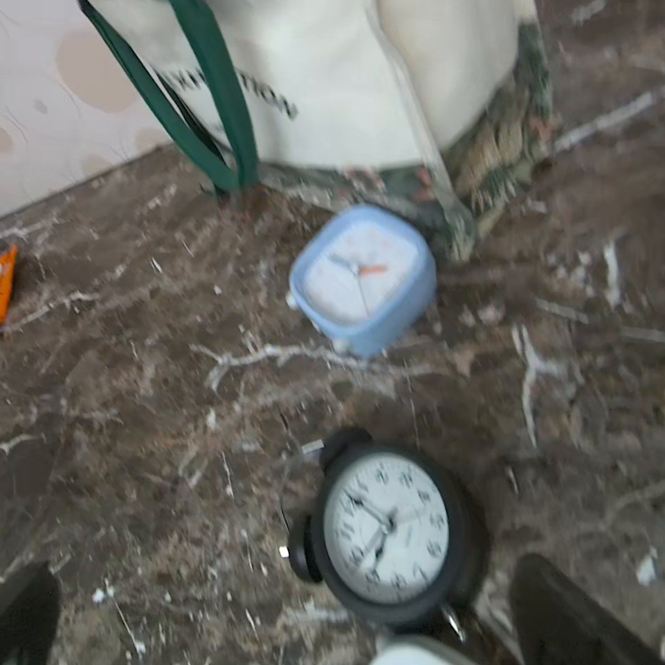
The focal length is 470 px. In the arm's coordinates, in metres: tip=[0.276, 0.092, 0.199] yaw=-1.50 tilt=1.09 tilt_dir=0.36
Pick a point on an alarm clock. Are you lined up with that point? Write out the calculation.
Alarm clock: at (365, 273)
Going straight down, the gripper lands at: (447, 608)
Gap right in the picture ≈ -0.026 m
Gap up in the picture ≈ 0.191 m
Picture right, in the arm's axes = (cos(yaw), sin(yaw)) = (cos(-1.50), sin(-1.50)) = (0.071, -0.997)
Picture up, in the arm's axes = (-sin(yaw), cos(yaw)) = (0.997, 0.071)
Move = gap right × picture right + gap up × picture up = -0.026 × (0.071, -0.997) + 0.191 × (0.997, 0.071) = (0.189, 0.039) m
New position = tip + move = (0.276, 0.092) + (0.189, 0.039) = (0.465, 0.131) m
Length of the move = √(0.189² + 0.039²) = 0.193 m
Lined up (within 0.02 m)? 0.193 ≥ 0.02, so no
